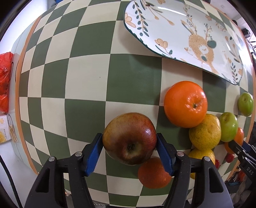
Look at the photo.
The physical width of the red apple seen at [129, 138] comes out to six centimetres.
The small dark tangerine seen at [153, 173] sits eleven centimetres from the camera.
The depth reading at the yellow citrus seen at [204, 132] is ten centimetres.
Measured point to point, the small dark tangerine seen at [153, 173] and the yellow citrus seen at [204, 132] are nine centimetres apart.
